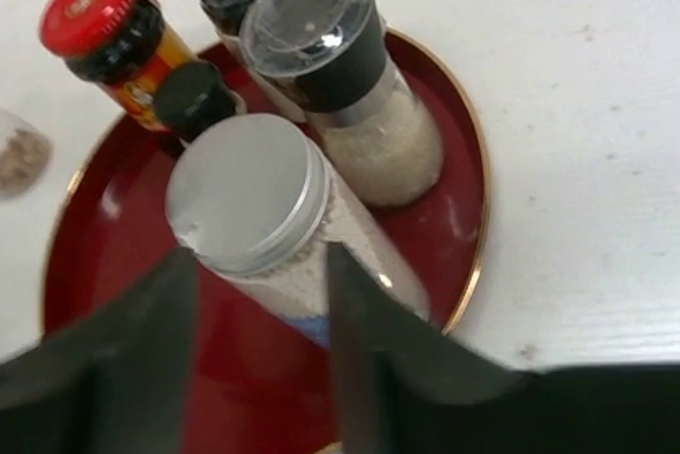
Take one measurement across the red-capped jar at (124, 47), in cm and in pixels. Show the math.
Physical span ≈ 5.7 cm
Endpoints: (94, 82), (159, 8)
Span in the image = √((159 - 94)² + (82 - 8)²) = 98 px
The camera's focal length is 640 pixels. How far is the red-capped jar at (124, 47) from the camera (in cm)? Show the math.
Depth = focal length × physical span / span in the image = 640 × 5.7 / 98 = 37.2 cm
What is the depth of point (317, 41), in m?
0.262
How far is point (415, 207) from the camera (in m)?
0.353
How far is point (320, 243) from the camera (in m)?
0.218
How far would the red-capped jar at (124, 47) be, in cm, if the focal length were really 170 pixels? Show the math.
Depth = focal length × physical span / span in the image = 170 × 5.7 / 98 = 9.9 cm
